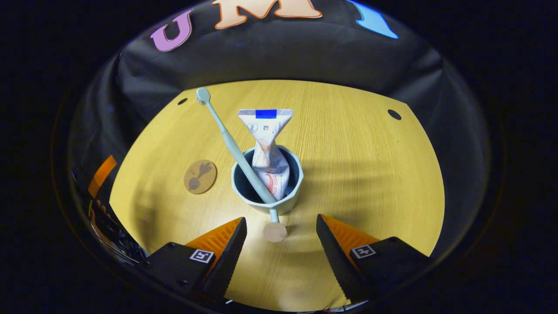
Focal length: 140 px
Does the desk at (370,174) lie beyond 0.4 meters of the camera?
Nope
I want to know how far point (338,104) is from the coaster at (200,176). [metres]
0.420 meters
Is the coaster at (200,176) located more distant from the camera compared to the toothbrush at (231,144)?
Yep
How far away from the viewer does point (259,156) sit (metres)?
0.145 meters
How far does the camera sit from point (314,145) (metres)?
0.276 meters
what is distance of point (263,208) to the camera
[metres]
0.127 meters
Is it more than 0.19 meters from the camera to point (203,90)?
Nope
